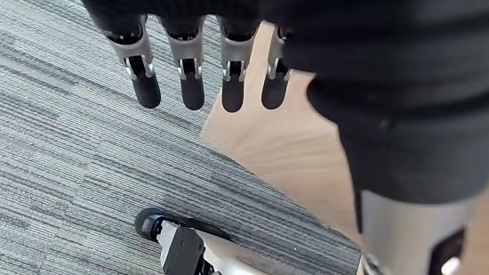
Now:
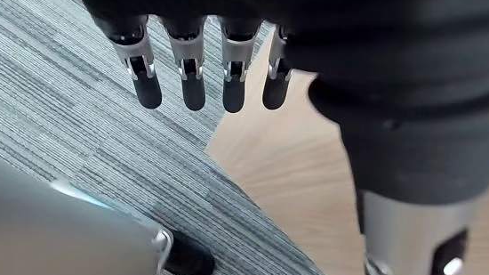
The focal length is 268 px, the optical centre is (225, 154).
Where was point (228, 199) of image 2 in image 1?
[232, 177]
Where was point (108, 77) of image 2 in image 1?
[84, 78]
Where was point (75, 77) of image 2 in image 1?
[50, 86]
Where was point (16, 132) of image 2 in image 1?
[10, 156]
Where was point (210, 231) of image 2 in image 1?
[222, 211]
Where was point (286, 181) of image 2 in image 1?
[286, 164]
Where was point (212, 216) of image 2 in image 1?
[221, 196]
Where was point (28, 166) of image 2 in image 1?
[32, 188]
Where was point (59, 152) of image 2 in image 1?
[57, 167]
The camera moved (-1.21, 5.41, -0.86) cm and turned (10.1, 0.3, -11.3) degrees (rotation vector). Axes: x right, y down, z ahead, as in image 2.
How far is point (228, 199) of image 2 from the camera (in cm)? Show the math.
In image 1: (232, 177)
Lens distortion: small
With the camera's turn undone = (232, 177) rotated by (-10.1, -0.3, 11.3) degrees = (221, 226)
Disparity in y = 226 - 199 = 27 px
Pixels from centre = 226 - 154 = 72 px
Depth = (focal length * move down - pixels from centre * move ahead) / disparity = (268 * 5.41 - 72 * (-0.86)) / 27 = (1449.88 - (-61.92)) / 27 = 1511.8 / 27 = 56.0 cm
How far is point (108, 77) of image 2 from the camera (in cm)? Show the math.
In image 1: (84, 78)
Lens distortion: small
With the camera's turn undone = (84, 78) rotated by (-10.1, -0.3, 11.3) degrees = (101, 102)
Disparity in y = 102 - 77 = 25 px
Pixels from centre = 102 - 154 = -52 px
Depth = (focal length * move down - pixels from centre * move ahead) / disparity = (268 * 5.41 - (-52) * (-0.86)) / 25 = (1449.88 - 44.72) / 25 = 1405.16 / 25 = 56.2 cm
